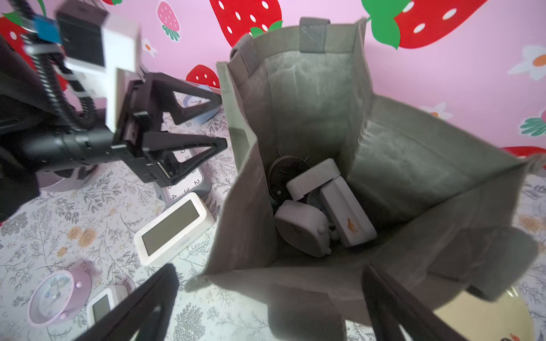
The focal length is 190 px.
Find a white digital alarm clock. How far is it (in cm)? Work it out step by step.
Pixel: (186, 219)
Opposite edges: (159, 215), (184, 248)
Apparent size = √((184 − 159)² + (248 − 215)²) = 41 px
Actual size ≈ 7.9 cm
Depth = focal length × actual size / apparent size = 190 × 7.9 / 41 = 36.6 cm
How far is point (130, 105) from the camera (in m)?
0.21
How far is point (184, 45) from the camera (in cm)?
56.2
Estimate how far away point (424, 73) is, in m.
0.36
